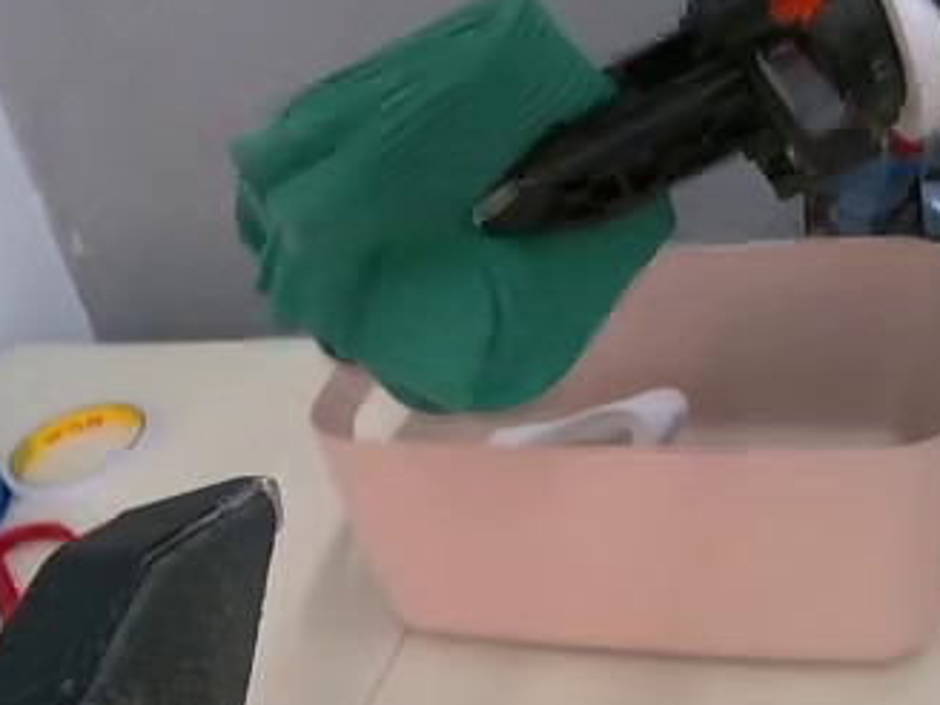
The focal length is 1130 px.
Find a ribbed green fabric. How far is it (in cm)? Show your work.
Pixel: (365, 181)
Endpoints: (370, 58), (540, 390)
Apparent size = √((540 − 370)² + (390 − 58)²) = 373 px
Physical size ≈ 9.4 cm
Depth = focal length × physical size / apparent size = 1130 × 9.4 / 373 = 28.5 cm
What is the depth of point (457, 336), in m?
0.289
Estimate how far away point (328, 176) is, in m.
0.266
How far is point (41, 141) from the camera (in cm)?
85.6
